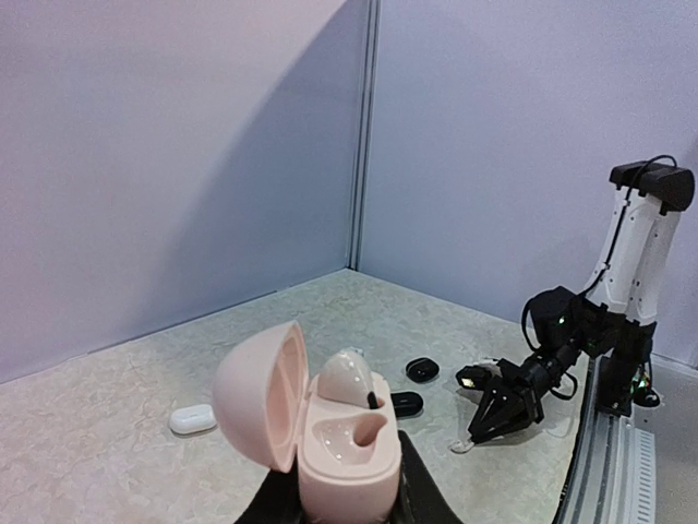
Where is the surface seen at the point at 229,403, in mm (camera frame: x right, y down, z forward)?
(-23, 29, 67)

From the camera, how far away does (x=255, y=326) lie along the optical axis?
0.709 metres

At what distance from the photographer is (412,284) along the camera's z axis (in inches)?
41.04

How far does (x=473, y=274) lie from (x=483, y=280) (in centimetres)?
3.0

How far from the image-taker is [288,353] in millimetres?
84

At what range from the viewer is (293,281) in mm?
965

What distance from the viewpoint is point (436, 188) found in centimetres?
94.0

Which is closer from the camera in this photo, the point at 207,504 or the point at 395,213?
the point at 207,504

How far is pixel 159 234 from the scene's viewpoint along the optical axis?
0.634 m

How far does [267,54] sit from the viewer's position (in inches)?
28.31

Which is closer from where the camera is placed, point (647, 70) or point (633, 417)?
point (633, 417)

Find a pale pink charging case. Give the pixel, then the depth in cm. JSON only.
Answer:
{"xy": [328, 436], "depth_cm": 7.2}

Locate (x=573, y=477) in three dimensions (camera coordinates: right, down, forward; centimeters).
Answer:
(29.5, 28.7, 36.0)

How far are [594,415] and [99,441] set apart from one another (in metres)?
0.733

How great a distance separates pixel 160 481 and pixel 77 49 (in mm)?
627

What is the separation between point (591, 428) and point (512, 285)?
45.4 centimetres

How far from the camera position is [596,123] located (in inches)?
25.93

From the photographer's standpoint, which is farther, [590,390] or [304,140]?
[304,140]
